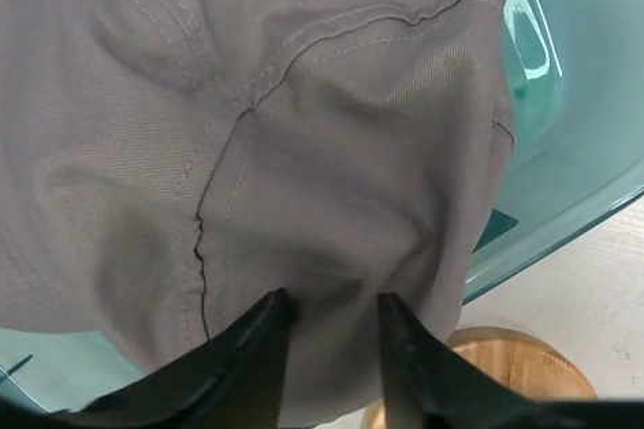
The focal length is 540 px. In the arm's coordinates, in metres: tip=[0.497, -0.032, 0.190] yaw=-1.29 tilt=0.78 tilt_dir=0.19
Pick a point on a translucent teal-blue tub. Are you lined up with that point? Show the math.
Translucent teal-blue tub: pixel (613, 44)
Going straight down, the gripper lands at: (335, 299)
Gap right in the picture ≈ 0.143 m
Gap up in the picture ≈ 0.101 m
Picture right, in the arm's axes = (cos(yaw), sin(yaw)) = (cos(-1.29), sin(-1.29)) = (0.277, -0.961)
Picture up, in the arm's axes = (-sin(yaw), cos(yaw)) = (0.961, 0.277)
Move = gap right × picture right + gap up × picture up = 0.143 × (0.277, -0.961) + 0.101 × (0.961, 0.277) = (0.137, -0.109) m
Goal = tip + move = (0.497, -0.032) + (0.137, -0.109) = (0.634, -0.141) m
Distance to move = √(0.137² + (-0.109)²) = 0.175 m
Lined up (within 0.02 m)? 0.175 ≥ 0.02, so no
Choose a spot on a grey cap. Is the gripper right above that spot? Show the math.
Grey cap: pixel (194, 108)
Going straight down, the gripper lands at: (335, 299)
Gap right in the picture ≈ -0.035 m
Gap up in the picture ≈ 0.051 m
Picture right, in the arm's axes = (cos(yaw), sin(yaw)) = (cos(-1.29), sin(-1.29)) = (0.277, -0.961)
Picture up, in the arm's axes = (-sin(yaw), cos(yaw)) = (0.961, 0.277)
Move = gap right × picture right + gap up × picture up = -0.035 × (0.277, -0.961) + 0.051 × (0.961, 0.277) = (0.039, 0.048) m
Goal = tip + move = (0.497, -0.032) + (0.039, 0.048) = (0.536, 0.016) m
Distance to move = √(0.039² + 0.048²) = 0.062 m
Lined up (within 0.02 m)? 0.062 ≥ 0.02, so no
